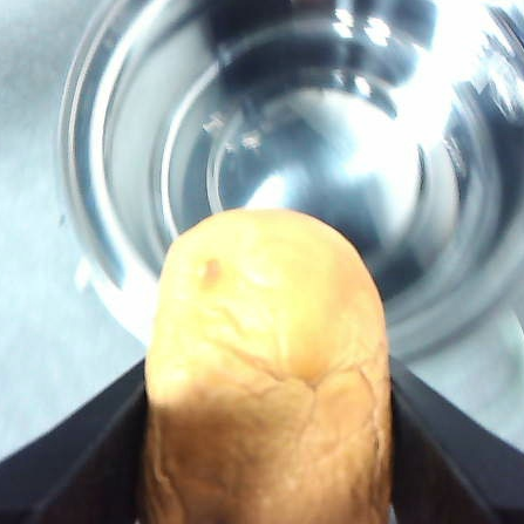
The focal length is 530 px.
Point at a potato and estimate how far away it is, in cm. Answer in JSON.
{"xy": [269, 372], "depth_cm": 8.5}
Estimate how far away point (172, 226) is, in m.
0.315
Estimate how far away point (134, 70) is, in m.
0.273
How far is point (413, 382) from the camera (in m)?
0.108
